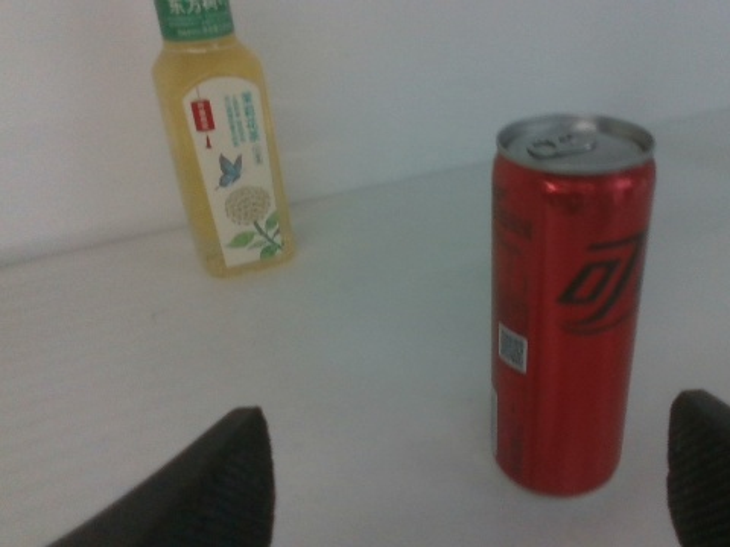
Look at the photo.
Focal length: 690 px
The yellow bottle, relative to the gripper: left side or right side?
=> left
With respect to the gripper, is the red can located on the left or on the right?
=> right
Is the gripper going to be short of the yellow bottle even after moving 10 centimetres in the direction it points?
=> yes
